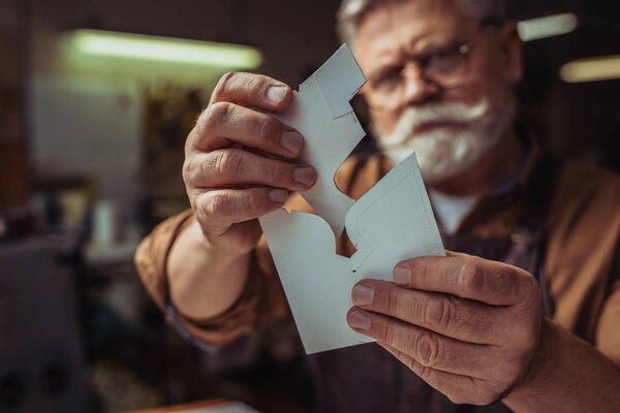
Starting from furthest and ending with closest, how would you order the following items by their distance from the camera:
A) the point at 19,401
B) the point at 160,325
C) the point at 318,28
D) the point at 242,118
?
the point at 318,28 → the point at 160,325 → the point at 19,401 → the point at 242,118

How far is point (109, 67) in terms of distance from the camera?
2.92 m

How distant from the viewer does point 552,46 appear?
3.51 metres

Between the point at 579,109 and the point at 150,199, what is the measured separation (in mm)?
2903

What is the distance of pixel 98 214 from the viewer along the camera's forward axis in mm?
2512

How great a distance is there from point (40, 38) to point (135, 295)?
1432 millimetres

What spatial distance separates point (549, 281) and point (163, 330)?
2.14 m

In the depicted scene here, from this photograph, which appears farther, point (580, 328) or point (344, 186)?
point (580, 328)

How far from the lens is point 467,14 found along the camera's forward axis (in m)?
0.75

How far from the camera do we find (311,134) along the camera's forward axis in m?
0.37

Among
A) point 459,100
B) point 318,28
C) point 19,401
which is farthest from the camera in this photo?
point 318,28

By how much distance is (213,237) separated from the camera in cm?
54

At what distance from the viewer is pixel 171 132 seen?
2.83 m

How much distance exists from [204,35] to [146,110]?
58cm

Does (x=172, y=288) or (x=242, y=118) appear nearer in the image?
(x=242, y=118)

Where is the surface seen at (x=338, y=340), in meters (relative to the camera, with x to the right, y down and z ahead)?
(0.02, 0.11, 0.41)

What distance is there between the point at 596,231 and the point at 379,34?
18.1 inches

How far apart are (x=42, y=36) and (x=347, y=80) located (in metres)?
2.83

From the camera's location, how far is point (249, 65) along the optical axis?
2.69 m

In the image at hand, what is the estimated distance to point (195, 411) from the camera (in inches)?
30.0

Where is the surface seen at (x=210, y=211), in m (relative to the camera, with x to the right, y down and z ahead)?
(-0.09, 0.00, 0.44)

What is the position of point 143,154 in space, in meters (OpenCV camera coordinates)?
(-0.97, -0.30, 2.97)

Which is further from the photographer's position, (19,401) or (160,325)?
(160,325)
